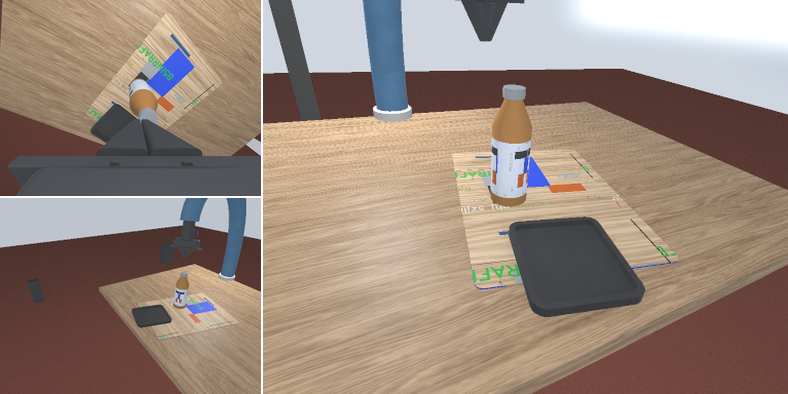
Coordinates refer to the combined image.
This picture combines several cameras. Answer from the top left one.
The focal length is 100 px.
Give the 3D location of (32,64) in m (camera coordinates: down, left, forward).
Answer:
(-0.094, 0.272, 0.285)

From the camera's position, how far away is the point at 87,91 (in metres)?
0.320

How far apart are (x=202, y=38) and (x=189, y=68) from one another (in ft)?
0.252

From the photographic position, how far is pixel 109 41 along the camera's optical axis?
0.877ft

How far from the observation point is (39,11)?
24.0 centimetres

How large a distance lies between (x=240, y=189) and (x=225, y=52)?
1.203 ft

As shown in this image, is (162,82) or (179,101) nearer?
(162,82)

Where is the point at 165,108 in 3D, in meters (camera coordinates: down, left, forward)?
(0.036, -0.118, 0.347)

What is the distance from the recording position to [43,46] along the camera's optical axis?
0.881 feet

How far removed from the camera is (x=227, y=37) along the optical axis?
269 mm

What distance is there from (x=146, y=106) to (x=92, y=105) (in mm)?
222

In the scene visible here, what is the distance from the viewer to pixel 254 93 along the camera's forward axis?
33.4 centimetres

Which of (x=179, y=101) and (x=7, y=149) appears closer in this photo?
(x=179, y=101)

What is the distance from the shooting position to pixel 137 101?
18.5cm

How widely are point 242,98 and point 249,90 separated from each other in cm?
3.1

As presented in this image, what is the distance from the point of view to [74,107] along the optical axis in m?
0.339

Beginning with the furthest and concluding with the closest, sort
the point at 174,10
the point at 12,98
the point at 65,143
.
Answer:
the point at 65,143
the point at 12,98
the point at 174,10

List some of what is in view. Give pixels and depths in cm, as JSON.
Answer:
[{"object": "tray", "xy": [112, 123], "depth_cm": 36.2}, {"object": "bottle", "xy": [143, 101], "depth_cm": 18.1}]
